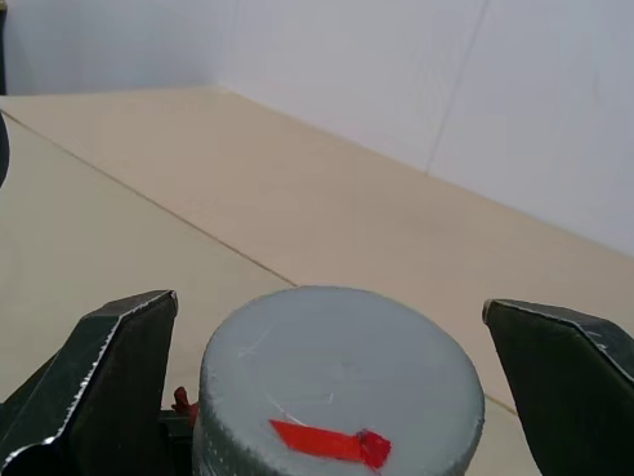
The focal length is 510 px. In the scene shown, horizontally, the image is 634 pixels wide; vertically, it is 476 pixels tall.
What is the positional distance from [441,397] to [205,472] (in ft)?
0.129

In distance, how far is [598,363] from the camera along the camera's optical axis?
0.230ft

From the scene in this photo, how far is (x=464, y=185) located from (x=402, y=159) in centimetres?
9.0

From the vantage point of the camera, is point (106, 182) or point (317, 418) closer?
point (317, 418)

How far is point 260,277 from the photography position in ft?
1.231

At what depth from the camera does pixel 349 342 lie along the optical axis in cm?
8.3

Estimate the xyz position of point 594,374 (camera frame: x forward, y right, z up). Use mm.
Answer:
(71, 38, -19)

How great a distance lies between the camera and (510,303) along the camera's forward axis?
0.301ft

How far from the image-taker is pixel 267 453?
0.071 metres

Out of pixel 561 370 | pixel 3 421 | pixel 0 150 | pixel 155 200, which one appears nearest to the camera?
pixel 3 421

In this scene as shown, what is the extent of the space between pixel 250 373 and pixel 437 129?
0.639 metres

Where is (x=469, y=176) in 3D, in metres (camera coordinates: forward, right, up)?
(0.666, 0.195, 0.079)

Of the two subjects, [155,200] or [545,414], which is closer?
[545,414]

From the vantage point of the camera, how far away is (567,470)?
7.6 centimetres

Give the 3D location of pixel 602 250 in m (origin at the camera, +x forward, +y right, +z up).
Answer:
(0.599, 0.329, -0.015)

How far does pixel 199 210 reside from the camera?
1.454 ft

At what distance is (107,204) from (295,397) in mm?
389

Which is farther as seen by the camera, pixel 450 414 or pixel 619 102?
pixel 619 102

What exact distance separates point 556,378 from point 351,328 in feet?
0.107

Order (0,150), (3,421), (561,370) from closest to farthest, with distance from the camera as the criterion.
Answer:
(3,421), (561,370), (0,150)

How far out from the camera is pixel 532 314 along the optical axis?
3.35 inches

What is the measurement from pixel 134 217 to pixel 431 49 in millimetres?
437

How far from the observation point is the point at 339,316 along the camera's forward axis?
89 mm
